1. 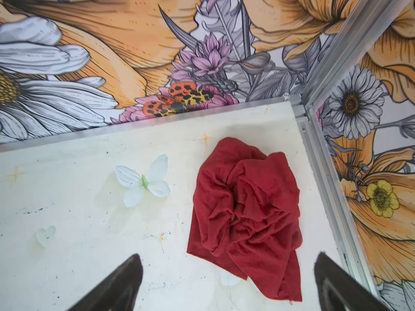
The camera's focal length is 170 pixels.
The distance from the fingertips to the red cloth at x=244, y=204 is 17 centimeters.
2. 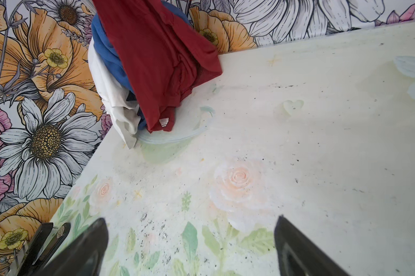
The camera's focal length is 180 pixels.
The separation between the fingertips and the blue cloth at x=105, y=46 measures 41 centimeters.
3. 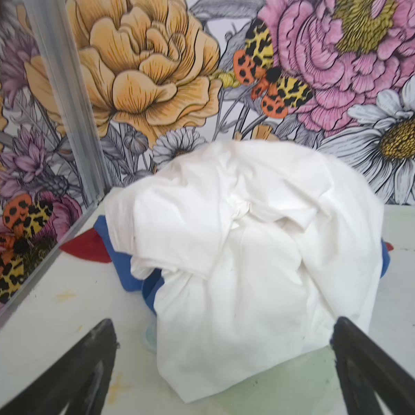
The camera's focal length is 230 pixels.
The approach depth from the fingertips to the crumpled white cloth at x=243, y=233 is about 15 centimeters.
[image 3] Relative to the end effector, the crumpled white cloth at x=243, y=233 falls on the right.
